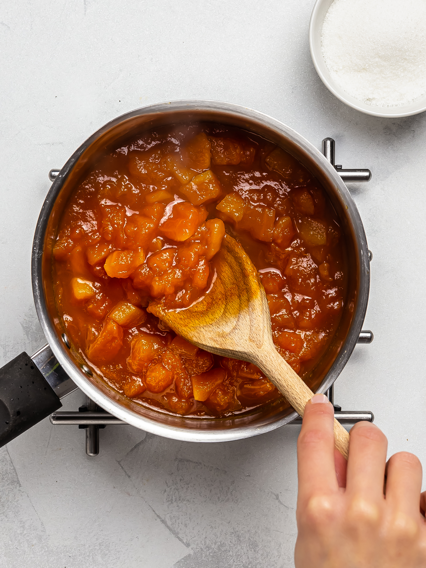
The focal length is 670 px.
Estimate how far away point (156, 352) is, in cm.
36.0
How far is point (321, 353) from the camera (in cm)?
37.0
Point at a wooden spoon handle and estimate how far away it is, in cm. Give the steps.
Location: (296, 389)
Edge pixels: (261, 351), (348, 454)
Size in pixels = sqrt((348 - 261)**2 + (454 - 351)**2) = 135 px
Physical size ~ 6.6 cm
Distance = focal length * physical size / size in pixels = 670 * 6.6 / 135 = 32.8 cm
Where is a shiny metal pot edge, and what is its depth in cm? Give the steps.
Location: (113, 404)
Edge pixels: (82, 389), (324, 156)
Size in pixels = sqrt((324 - 82)**2 + (389 - 156)**2) = 336 px
Physical size ~ 17.2 cm
Distance = focal length * physical size / size in pixels = 670 * 17.2 / 336 = 34.3 cm
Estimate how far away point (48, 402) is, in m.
0.34
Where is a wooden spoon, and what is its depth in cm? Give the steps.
Location: (240, 326)
Edge pixels: (209, 289), (346, 458)
Size in pixels = sqrt((346 - 209)**2 + (458 - 289)**2) = 218 px
Physical size ~ 11.3 cm
Distance = focal length * physical size / size in pixels = 670 * 11.3 / 218 = 34.7 cm
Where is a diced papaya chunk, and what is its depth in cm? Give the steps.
Location: (182, 222)
Edge pixels: (164, 236), (198, 208)
Size in pixels = sqrt((198 - 164)**2 + (236 - 208)**2) = 44 px
Physical size ~ 2.3 cm
Distance = focal length * physical size / size in pixels = 670 * 2.3 / 44 = 35.0 cm
